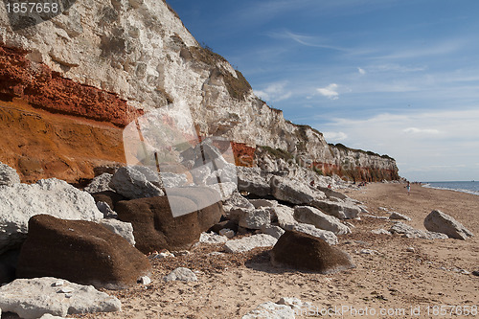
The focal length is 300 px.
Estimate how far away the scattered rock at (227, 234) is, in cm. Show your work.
Endpoints: (219, 230), (234, 235)
Actual span ~ 37.4 cm
Span in pixels = sqrt((234 - 219)**2 + (235 - 230)**2) = 16 px
Distance = focal length * actual span / span in pixels = 300 * 37.4 / 16 = 701.2 cm
